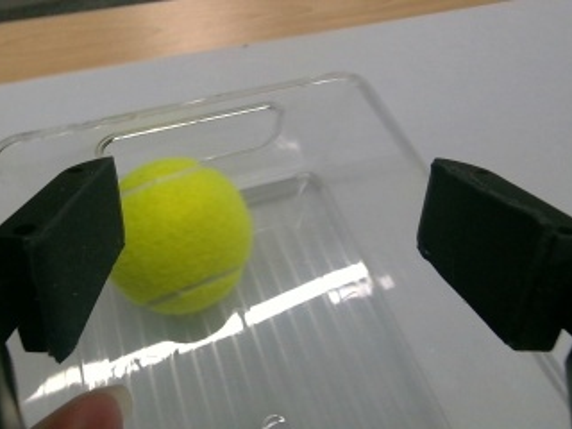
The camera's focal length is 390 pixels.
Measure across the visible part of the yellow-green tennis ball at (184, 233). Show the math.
Real size ≈ 6.5 cm
Endpoints: (178, 312), (190, 157)
Size in pixels = √((190 − 178)² + (312 − 157)²) = 155 px
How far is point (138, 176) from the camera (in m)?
0.155
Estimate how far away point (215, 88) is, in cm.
27.1
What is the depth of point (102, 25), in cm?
32.7
